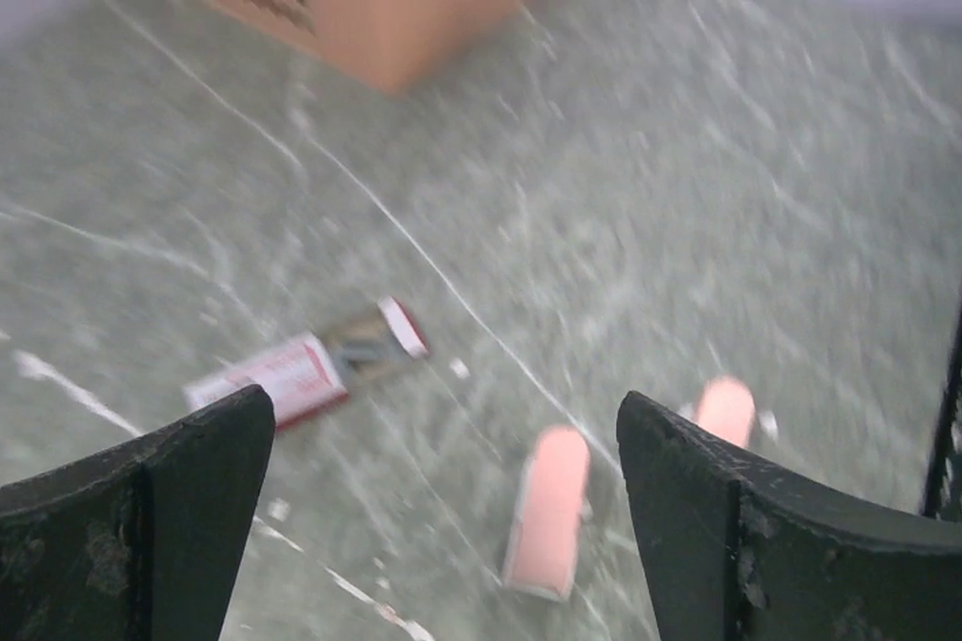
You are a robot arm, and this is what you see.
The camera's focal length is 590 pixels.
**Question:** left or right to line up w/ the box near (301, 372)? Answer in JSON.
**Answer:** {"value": "left"}

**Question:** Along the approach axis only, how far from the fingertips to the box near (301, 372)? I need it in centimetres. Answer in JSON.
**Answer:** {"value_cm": 9.1}

